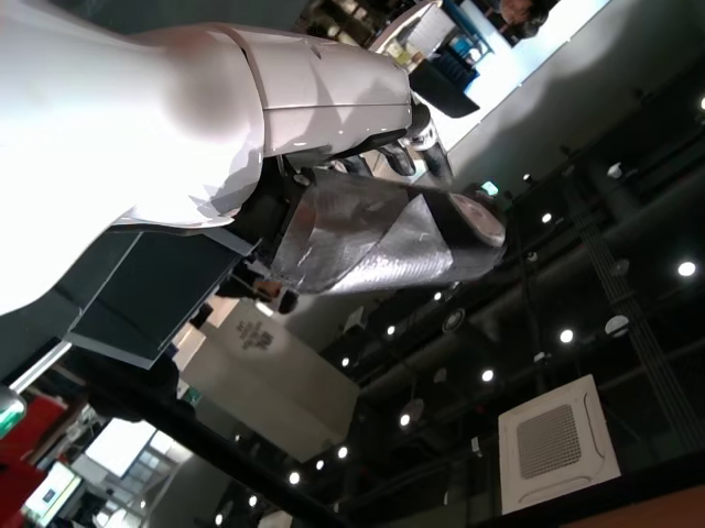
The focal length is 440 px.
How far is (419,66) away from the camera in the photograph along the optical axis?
7.772 ft

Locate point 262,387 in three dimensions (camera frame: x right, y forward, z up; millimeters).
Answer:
(-1484, 6482, -1838)

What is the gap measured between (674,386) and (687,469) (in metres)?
3.493

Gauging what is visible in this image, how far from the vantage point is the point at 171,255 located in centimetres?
36.9

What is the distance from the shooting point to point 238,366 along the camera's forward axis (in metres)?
6.404

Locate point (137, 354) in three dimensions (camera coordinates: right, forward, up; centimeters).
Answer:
(-16.9, 32.5, -6.8)

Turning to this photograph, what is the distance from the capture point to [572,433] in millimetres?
3203

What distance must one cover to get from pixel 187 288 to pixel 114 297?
5.6cm

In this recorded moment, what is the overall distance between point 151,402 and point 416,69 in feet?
7.317

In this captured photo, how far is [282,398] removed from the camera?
6.497m

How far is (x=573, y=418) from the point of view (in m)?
3.282

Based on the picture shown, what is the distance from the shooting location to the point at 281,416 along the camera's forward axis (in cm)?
663.2

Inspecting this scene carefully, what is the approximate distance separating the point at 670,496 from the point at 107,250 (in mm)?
841

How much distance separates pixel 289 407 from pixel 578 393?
436.9cm

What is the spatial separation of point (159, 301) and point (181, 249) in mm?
51

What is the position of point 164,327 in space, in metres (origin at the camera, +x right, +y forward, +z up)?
(-0.157, 0.345, -0.050)

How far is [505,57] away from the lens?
20.158ft

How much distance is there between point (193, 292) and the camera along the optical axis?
369mm
